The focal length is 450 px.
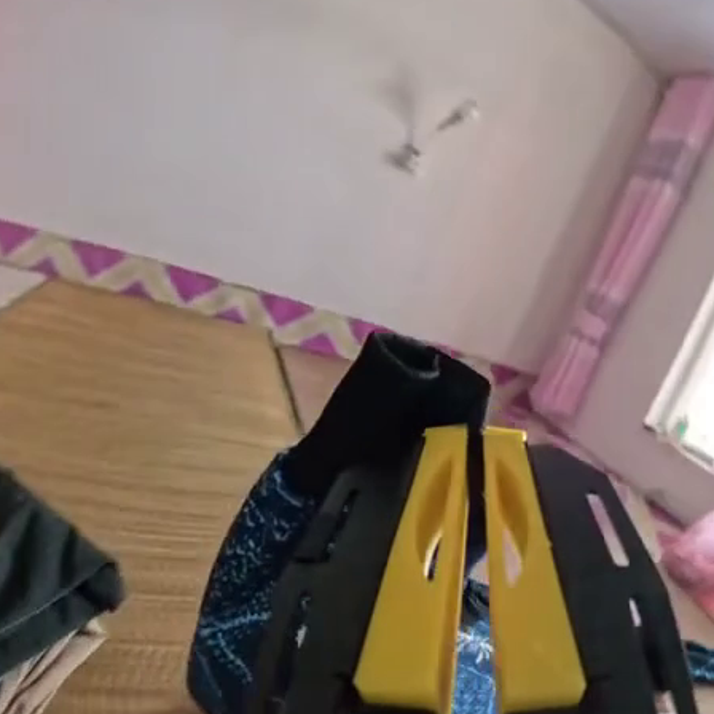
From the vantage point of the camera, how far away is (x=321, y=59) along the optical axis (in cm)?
157.6

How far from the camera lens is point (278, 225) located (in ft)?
5.797

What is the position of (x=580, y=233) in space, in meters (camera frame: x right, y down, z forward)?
(1.080, -0.655, 2.034)

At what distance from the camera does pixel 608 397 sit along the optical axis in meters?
1.862

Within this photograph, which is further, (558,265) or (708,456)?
(558,265)

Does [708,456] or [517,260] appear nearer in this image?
[708,456]

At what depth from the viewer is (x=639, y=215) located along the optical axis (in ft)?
5.846

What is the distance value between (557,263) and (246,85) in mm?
1599

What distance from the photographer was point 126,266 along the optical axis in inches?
65.88

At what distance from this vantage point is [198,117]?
1.563 meters

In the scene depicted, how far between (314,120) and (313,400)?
3.546 feet

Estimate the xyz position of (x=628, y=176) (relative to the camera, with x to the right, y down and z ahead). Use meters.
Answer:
(1.340, -1.005, 1.975)

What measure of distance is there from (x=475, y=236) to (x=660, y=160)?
101.3 cm

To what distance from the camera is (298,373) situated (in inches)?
60.70

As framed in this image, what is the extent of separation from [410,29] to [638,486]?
213.3 cm

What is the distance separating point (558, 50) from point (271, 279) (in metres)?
1.646

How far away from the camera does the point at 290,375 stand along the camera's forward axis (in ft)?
4.900

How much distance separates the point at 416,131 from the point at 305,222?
1.897 feet

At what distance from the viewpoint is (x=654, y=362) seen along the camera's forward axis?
168.8cm

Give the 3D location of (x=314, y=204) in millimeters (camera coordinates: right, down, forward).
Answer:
(-183, -596, 1770)
